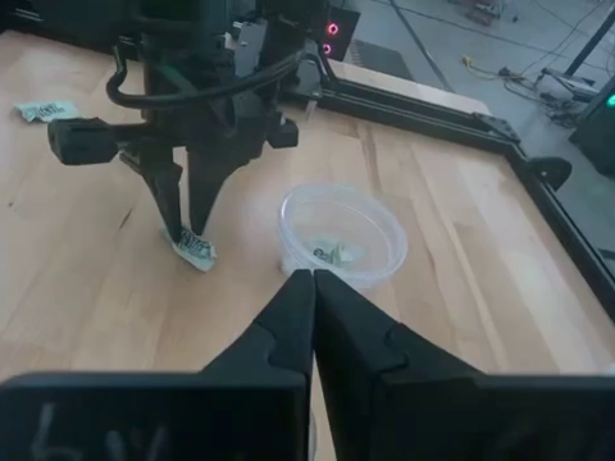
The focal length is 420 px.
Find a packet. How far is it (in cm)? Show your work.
Location: (194, 250)
Edge pixels: (181, 239), (213, 262)
Apparent size = sqrt((213 - 181)^2 + (262 - 239)^2) = 39 px
True size: about 3.2 cm
Depth = focal length * true size / apparent size = 420 * 3.2 / 39 = 34.5 cm
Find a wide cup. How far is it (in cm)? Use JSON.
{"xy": [344, 233], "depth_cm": 38.6}
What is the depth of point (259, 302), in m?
0.323
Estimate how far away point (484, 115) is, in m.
0.666
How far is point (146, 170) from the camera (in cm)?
30.2
